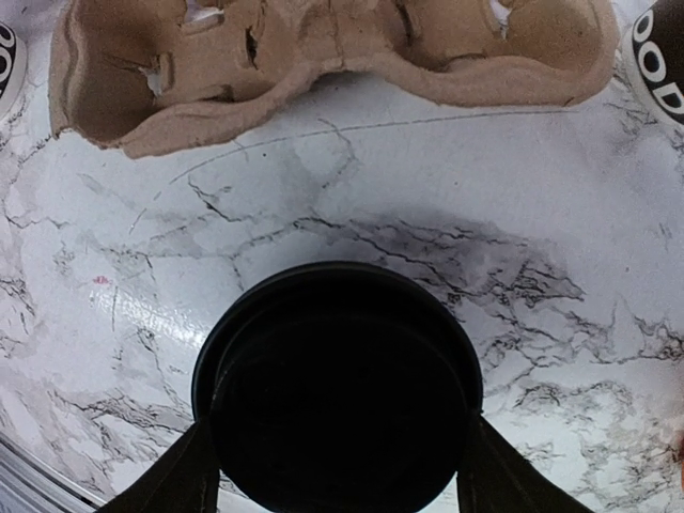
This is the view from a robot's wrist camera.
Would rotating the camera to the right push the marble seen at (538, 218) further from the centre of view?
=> no
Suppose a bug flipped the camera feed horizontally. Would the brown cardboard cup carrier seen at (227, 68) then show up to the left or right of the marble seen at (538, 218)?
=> right
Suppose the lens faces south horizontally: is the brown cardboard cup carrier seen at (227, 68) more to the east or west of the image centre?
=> east
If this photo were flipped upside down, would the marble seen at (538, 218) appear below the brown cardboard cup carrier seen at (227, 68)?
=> no
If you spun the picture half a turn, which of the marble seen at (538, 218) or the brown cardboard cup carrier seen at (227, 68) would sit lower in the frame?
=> the brown cardboard cup carrier
